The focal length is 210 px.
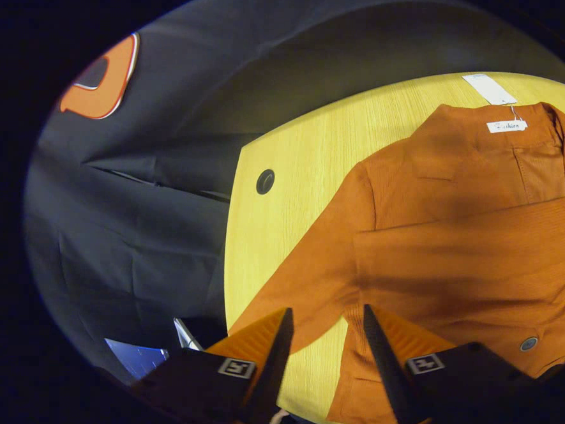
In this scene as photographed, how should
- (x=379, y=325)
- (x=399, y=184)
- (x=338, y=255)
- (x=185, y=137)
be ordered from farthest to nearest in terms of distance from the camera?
(x=185, y=137) > (x=338, y=255) > (x=399, y=184) > (x=379, y=325)

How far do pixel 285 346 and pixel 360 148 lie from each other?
276 millimetres

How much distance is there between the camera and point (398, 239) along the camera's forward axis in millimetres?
176

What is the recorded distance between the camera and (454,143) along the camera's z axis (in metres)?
0.146

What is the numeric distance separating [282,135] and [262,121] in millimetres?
56

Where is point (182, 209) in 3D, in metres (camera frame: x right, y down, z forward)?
(-0.340, -0.013, 0.633)

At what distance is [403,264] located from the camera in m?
0.169

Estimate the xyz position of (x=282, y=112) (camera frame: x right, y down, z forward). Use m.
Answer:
(-0.010, -0.216, 0.351)

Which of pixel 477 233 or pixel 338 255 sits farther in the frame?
pixel 338 255

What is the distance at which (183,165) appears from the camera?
53.0 cm

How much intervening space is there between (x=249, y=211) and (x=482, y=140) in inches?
16.54

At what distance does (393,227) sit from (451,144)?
0.405ft

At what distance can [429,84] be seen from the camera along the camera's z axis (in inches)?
7.61

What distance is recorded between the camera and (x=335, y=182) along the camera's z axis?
0.280 m

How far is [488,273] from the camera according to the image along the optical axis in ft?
0.325

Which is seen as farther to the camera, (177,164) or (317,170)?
(177,164)

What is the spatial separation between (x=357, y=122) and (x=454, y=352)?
0.330 meters

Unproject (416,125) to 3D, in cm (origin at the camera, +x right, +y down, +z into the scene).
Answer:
(16.7, -13.4, 20.4)

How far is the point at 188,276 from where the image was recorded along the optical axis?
2.946ft

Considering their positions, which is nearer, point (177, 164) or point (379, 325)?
point (379, 325)

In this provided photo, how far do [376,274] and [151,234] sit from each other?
0.709 meters

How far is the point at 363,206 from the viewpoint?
220 millimetres

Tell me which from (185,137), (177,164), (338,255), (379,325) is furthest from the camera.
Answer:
(177,164)
